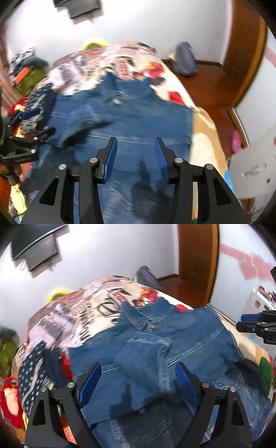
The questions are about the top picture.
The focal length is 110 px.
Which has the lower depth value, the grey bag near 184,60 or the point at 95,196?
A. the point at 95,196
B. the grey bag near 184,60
A. the point at 95,196
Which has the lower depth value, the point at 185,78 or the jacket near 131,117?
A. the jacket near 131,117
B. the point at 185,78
A. the jacket near 131,117
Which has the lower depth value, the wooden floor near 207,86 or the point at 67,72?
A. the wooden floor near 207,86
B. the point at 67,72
B. the point at 67,72
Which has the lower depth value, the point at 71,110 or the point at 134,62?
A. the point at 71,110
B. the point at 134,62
A. the point at 71,110
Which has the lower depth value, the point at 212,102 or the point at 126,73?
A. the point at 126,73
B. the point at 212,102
A. the point at 126,73
